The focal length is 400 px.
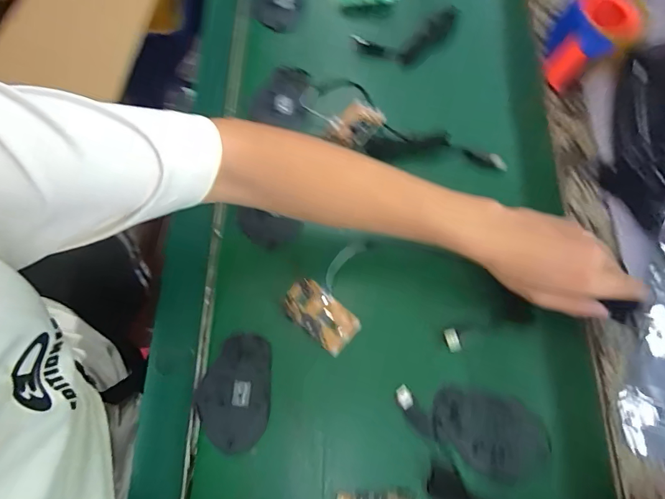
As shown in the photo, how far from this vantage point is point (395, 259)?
0.502 m

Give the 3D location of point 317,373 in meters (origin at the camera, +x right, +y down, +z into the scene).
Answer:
(-0.019, 0.154, 0.496)

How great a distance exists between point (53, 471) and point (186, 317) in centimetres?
18.7

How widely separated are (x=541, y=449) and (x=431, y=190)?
0.909 feet

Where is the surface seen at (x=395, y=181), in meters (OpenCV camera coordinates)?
(0.054, -0.058, 0.342)

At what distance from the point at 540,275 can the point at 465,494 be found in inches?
8.47

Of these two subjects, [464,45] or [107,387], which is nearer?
[107,387]

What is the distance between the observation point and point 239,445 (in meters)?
0.389

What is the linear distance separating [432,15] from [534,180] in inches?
11.31

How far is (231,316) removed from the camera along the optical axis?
0.495 m

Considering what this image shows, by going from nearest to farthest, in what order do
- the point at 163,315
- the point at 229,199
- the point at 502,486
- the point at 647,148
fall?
the point at 229,199 < the point at 502,486 < the point at 163,315 < the point at 647,148

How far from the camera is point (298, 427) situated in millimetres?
462

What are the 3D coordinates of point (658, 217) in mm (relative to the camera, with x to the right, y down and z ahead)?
(372, -37, 468)

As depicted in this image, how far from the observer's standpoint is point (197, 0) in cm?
104.7

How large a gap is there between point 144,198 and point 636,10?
0.655m

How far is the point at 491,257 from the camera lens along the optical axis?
0.361 metres

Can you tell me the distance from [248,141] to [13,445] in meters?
0.256

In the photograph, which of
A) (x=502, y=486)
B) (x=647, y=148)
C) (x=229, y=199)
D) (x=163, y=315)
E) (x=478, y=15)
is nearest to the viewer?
(x=229, y=199)

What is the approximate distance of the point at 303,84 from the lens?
536 mm

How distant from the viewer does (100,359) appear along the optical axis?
1.697ft

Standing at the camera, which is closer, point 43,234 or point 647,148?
point 43,234

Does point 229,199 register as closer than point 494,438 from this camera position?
Yes

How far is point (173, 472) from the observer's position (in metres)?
0.373
